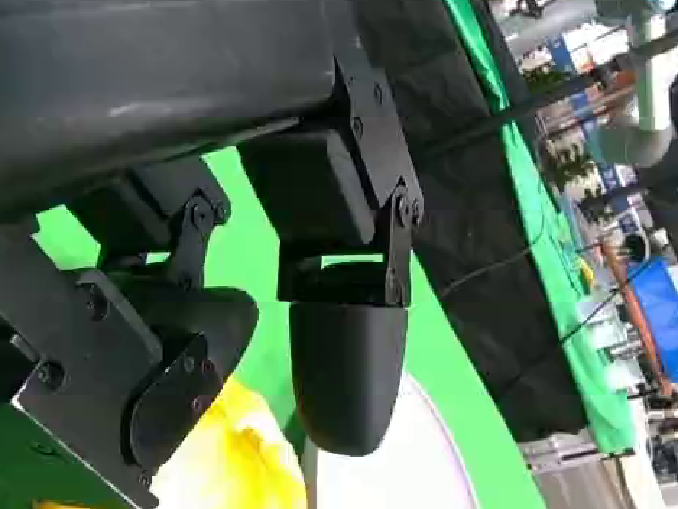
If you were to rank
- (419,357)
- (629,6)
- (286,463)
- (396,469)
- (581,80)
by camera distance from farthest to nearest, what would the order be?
(629,6) > (581,80) > (419,357) > (396,469) > (286,463)

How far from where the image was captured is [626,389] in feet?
3.715

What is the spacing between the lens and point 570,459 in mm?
1122

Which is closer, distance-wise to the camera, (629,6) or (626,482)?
(626,482)

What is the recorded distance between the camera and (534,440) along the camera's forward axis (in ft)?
3.702

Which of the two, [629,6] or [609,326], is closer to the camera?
[609,326]

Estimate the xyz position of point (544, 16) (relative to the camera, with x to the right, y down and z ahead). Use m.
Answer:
(0.584, -0.680, 1.610)

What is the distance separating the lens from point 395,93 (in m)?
0.960

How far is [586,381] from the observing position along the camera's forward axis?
3.431 ft

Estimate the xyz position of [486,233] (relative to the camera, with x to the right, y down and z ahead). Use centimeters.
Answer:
(26.0, -3.7, 100.5)

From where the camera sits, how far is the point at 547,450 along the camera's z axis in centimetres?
113.1

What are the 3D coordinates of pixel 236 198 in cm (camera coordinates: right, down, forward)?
(-5.6, -3.0, 31.3)

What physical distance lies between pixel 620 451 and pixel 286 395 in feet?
3.370

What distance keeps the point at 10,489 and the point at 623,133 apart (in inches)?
68.66

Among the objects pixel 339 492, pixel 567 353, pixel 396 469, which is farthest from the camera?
pixel 567 353

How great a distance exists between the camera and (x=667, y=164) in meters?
2.478

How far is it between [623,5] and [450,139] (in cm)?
86.9

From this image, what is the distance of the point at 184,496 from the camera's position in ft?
0.498

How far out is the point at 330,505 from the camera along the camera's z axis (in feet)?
0.900

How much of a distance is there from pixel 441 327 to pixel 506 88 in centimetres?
68.3

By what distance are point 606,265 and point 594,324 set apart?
0.412 metres

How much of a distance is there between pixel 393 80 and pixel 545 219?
38.7 centimetres

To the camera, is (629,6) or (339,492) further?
(629,6)
